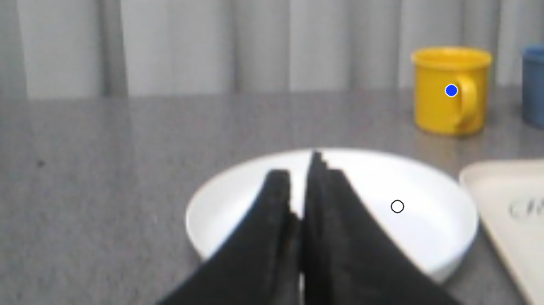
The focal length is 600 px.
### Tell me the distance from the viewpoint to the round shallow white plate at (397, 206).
The range from the camera to the round shallow white plate at (397, 206) is 16.8 inches.

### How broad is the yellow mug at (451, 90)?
The breadth of the yellow mug at (451, 90) is about 2.6 inches.

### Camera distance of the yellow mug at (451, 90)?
Along the camera's viewing axis, the yellow mug at (451, 90) is 21.8 inches out.

